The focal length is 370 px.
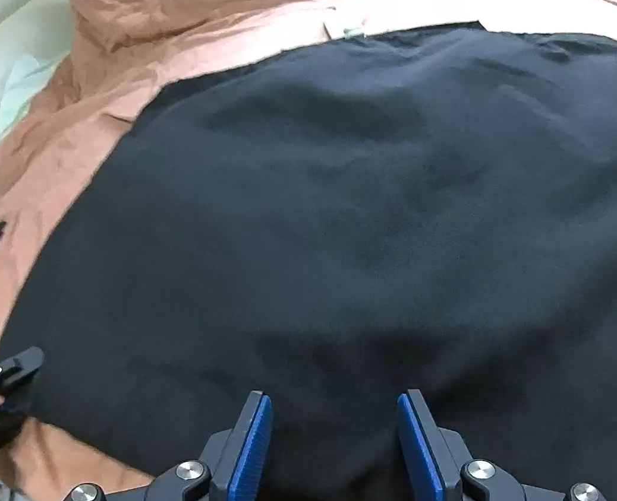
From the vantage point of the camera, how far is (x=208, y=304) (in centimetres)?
16.3

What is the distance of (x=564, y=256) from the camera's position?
0.112 metres

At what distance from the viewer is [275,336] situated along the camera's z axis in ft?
0.459

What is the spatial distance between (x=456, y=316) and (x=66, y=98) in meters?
0.989

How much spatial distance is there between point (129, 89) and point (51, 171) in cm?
19.0

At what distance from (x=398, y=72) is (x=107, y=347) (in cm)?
23.4

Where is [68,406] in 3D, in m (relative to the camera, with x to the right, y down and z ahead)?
(-0.144, 0.084, 0.167)

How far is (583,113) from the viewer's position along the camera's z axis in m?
0.146

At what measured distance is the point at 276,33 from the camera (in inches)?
17.53

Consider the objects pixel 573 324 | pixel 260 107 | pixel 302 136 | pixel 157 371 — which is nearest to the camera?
pixel 573 324

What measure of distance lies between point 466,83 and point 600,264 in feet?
0.411

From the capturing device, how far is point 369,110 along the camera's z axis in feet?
0.625

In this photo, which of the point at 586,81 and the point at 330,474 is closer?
the point at 330,474

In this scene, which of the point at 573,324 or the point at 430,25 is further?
the point at 430,25

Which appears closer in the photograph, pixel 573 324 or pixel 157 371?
pixel 573 324

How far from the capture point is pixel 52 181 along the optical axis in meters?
0.446

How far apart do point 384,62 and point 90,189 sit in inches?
9.87

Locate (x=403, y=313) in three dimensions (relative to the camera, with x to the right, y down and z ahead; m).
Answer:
(0.034, 0.022, 0.125)

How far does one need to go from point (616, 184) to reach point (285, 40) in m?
0.414

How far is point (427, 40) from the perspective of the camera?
0.230 meters

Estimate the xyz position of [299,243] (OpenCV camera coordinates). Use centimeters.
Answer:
(-0.4, -0.3, 16.1)

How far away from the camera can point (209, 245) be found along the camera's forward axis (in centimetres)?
18.0

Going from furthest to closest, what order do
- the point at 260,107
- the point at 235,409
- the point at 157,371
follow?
the point at 260,107, the point at 157,371, the point at 235,409
